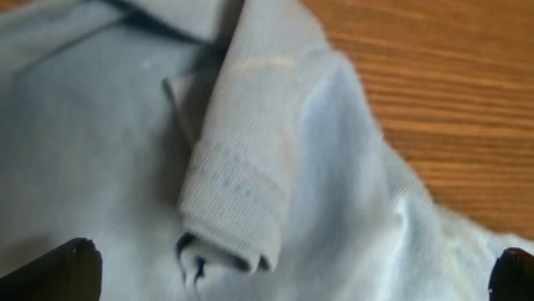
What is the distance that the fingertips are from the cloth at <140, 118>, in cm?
Distance is 6.1 cm.

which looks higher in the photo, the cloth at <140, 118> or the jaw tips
In the photo, the cloth at <140, 118> appears higher than the jaw tips.

